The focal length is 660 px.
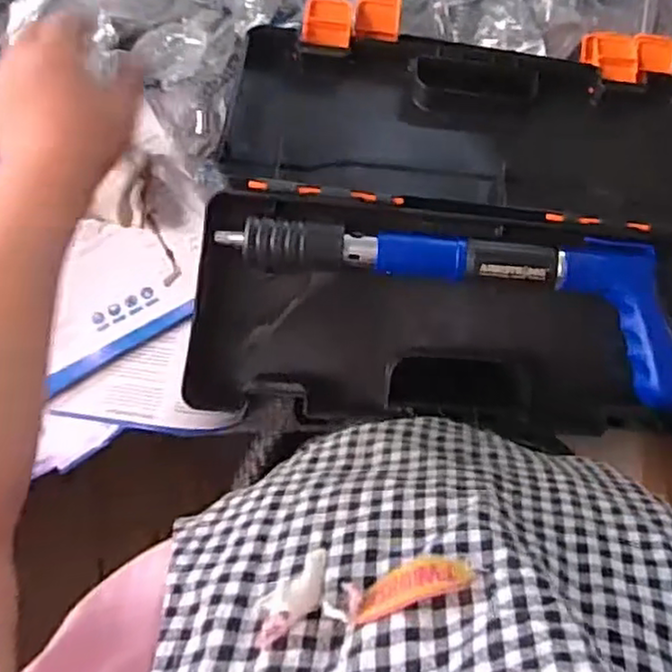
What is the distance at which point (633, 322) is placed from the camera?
42.5 centimetres

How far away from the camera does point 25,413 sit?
0.425 meters

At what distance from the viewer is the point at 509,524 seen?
10.96 inches

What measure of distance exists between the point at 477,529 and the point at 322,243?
0.213 meters

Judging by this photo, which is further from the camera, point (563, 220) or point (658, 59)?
point (658, 59)

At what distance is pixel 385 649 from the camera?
0.758ft

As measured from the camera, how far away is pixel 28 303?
419 millimetres

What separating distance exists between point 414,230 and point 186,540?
215 millimetres

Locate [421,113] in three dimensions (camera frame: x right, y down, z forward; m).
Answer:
(0.062, -0.160, 0.453)

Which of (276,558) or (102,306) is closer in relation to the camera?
(276,558)

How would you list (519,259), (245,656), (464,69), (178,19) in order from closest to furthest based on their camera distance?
(245,656)
(519,259)
(464,69)
(178,19)

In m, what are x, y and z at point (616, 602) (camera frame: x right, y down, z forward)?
(0.107, 0.098, 0.254)

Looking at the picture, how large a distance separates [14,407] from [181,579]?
0.597 feet

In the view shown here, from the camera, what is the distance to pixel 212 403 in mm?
445

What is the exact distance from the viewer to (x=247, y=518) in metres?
0.315

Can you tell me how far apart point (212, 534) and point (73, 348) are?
0.359 meters

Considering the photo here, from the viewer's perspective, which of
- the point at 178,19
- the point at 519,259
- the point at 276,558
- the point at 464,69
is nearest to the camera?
the point at 276,558

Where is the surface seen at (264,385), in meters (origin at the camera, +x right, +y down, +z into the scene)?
(-0.039, 0.026, 0.440)

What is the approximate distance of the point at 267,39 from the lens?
1.537 feet

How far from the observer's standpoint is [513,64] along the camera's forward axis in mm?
466

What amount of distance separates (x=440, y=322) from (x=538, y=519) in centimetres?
18.4

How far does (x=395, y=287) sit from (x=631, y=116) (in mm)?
226

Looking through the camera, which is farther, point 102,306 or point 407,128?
point 102,306
